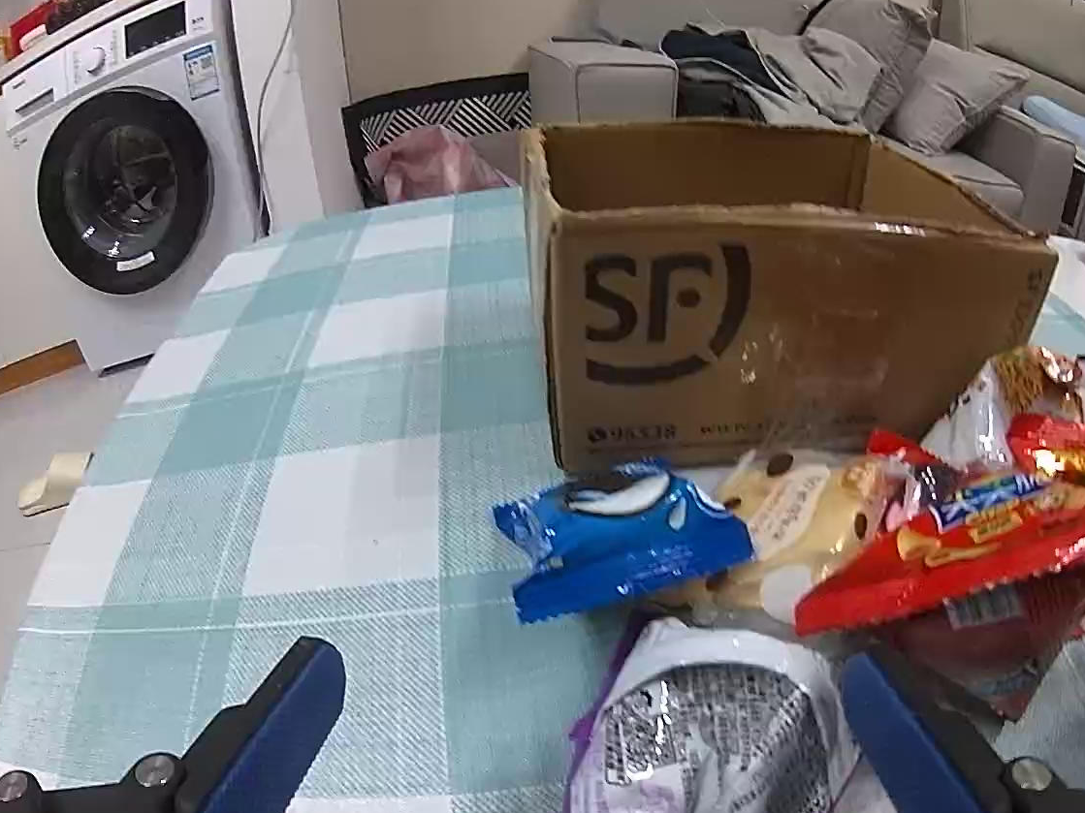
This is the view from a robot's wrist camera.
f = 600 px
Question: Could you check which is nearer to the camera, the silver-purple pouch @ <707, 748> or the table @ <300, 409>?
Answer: the silver-purple pouch

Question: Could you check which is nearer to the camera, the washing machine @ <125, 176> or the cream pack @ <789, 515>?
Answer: the cream pack

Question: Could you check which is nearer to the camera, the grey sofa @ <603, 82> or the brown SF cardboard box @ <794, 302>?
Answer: the brown SF cardboard box

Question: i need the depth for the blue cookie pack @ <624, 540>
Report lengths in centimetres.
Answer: around 20.0 centimetres

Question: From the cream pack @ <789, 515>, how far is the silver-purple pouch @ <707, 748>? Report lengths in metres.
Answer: around 0.105 metres

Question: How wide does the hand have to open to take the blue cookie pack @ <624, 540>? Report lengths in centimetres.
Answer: around 4.2 centimetres

